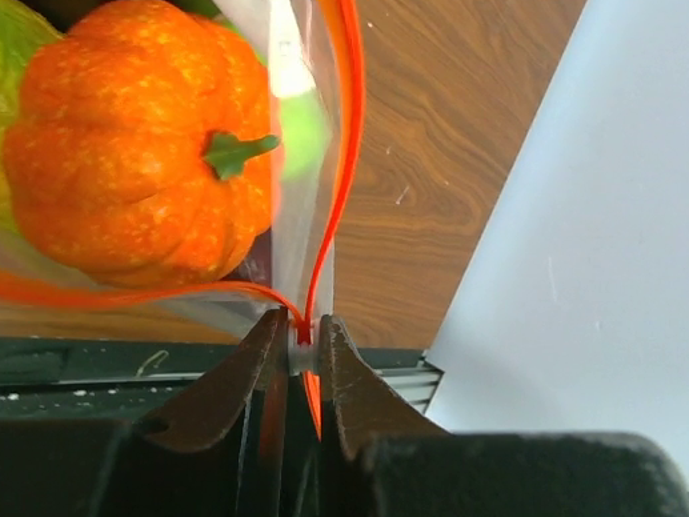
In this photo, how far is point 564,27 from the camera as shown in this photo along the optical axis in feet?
2.156

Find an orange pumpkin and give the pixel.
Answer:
[137,156]

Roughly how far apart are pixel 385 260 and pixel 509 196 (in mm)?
268

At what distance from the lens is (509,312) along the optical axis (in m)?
0.739

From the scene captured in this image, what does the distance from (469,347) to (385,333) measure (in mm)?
200

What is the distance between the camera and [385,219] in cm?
52.8

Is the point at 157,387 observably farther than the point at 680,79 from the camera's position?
No

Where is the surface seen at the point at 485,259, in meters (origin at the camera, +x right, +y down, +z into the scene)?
(0.200, 0.000, 0.742)

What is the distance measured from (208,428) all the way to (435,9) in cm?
46.9

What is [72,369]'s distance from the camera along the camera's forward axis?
0.333m

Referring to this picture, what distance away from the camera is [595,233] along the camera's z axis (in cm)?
69.1

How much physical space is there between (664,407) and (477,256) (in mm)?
283

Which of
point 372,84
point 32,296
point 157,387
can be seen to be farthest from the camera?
point 372,84

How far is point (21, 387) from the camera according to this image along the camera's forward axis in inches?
12.27

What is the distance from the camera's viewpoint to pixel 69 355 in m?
0.327

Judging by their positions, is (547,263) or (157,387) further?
(547,263)

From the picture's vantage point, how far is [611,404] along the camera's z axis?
651 mm

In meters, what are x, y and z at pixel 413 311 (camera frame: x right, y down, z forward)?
(0.086, 0.065, 0.654)

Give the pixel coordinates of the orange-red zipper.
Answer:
(351,129)
